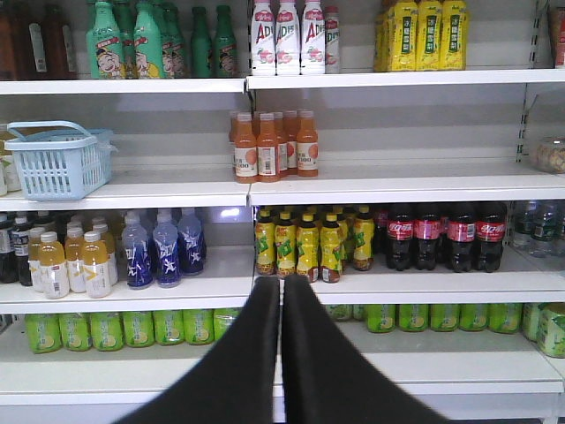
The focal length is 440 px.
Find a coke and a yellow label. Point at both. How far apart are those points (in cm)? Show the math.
Coke: at (401, 218), depth: about 109.4 cm
Yellow label: at (422, 50), depth: about 97.3 cm
Offset across the image: about 37.9 cm
Depth offset = 109.4 - 97.3 = 12.1 cm
Total distance = sqrt(offset across the image^2 + depth offset^2) = sqrt(37.9^2 + 12.1^2) = 39.8 cm
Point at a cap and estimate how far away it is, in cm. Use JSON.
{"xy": [48, 238], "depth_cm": 122.3}
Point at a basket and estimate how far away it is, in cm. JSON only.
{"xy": [62, 163], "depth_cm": 109.7}
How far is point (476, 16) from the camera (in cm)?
114.7
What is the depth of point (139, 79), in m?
1.071
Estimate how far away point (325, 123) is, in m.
1.232
